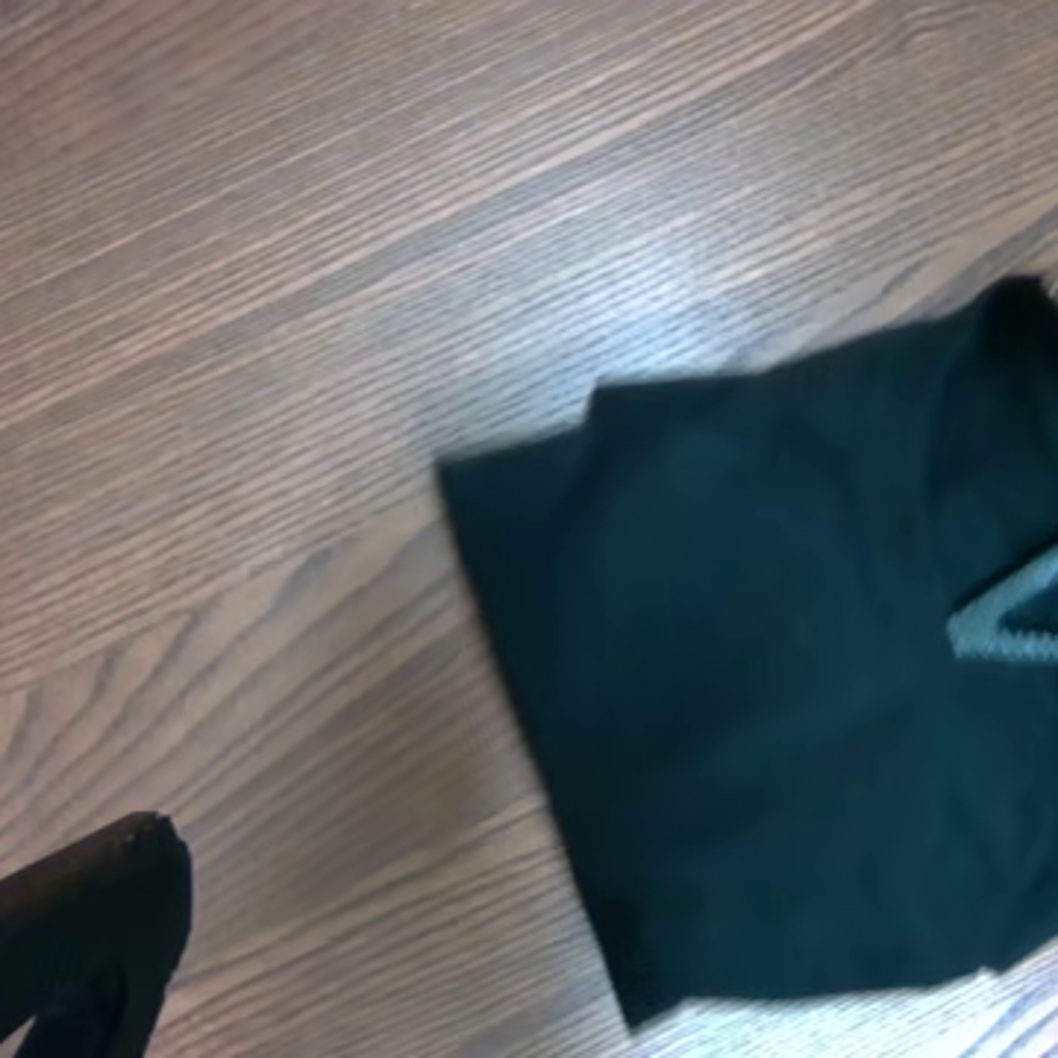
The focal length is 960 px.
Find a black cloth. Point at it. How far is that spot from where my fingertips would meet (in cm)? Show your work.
Where the fingertips would meet: pixel (641, 869), depth ≈ 9.5 cm
Black cloth: pixel (844, 803), depth ≈ 37.4 cm
Ahead = object depth - fingertip depth = 37.4 - 9.5 = 27.9 cm
Right of the fingertips ≈ 7.7 cm
Down from the fingertips ≈ 7.3 cm
Straight-line distance = √(ahead² + right² + down²) = √(27.9² + 7.7² + 7.3²) = 29.8 cm
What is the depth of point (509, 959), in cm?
36.3
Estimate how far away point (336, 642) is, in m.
0.358
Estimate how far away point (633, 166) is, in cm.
37.1
